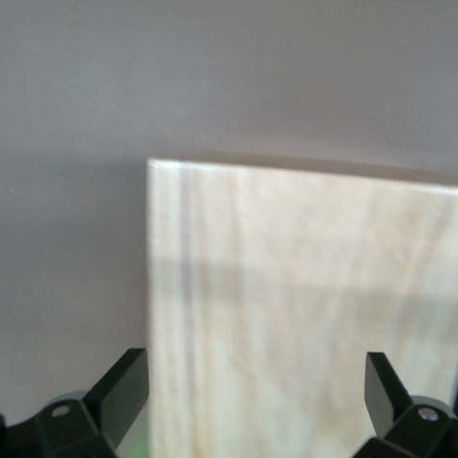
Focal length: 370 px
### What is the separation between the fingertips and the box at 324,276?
13.5cm.

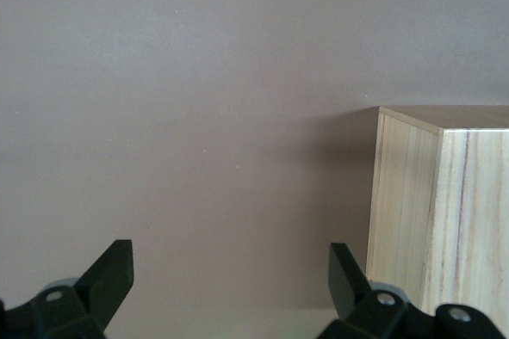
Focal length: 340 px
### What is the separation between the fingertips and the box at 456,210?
35.3cm.

